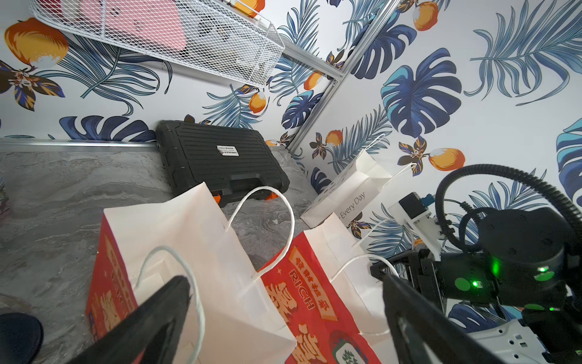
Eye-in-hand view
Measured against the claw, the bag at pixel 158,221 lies left.
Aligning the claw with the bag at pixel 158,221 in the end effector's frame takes 15.6 centimeters left and 7.5 centimeters down.
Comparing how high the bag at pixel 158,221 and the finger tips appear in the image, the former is higher.
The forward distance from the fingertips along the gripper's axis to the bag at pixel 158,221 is 13.4 centimeters.
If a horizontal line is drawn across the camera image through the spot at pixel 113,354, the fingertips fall above it.
